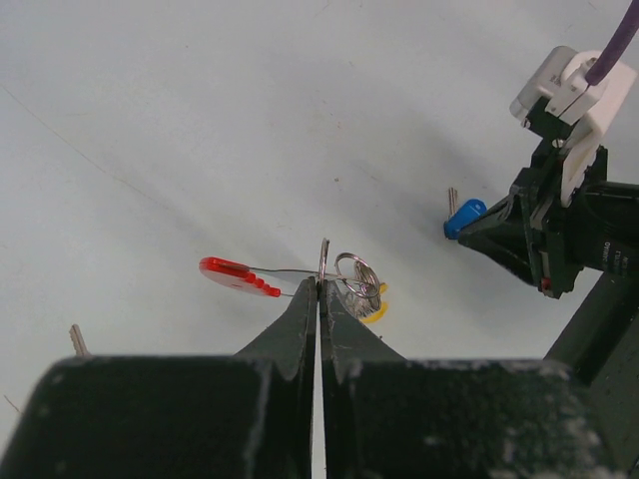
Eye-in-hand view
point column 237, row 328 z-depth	34 centimeters
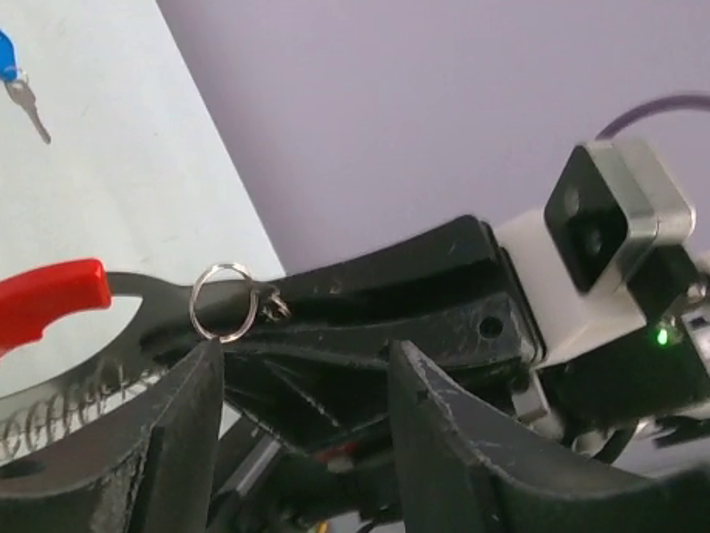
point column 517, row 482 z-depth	7 centimeters
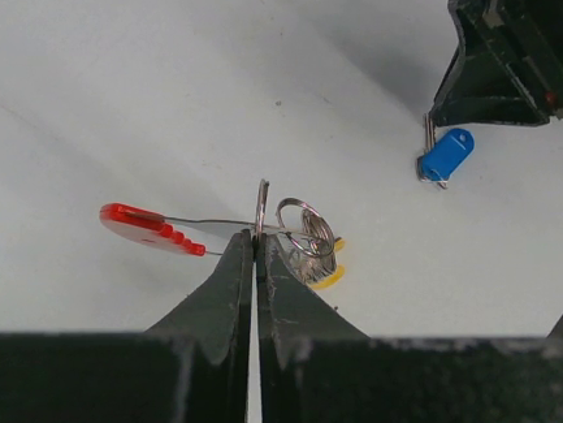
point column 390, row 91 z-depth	38 centimeters
